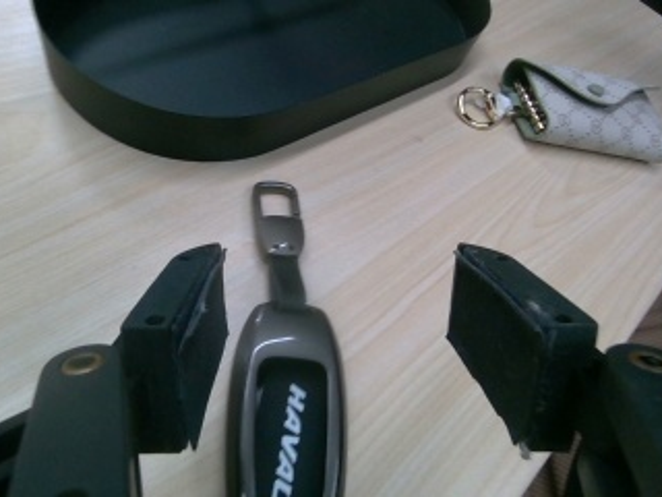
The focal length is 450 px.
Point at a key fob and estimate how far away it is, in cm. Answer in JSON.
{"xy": [286, 404], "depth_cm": 14.9}
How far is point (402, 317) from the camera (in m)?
0.198
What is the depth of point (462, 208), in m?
0.241
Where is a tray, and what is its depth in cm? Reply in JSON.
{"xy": [272, 125], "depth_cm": 21.0}
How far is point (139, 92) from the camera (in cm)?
22.6
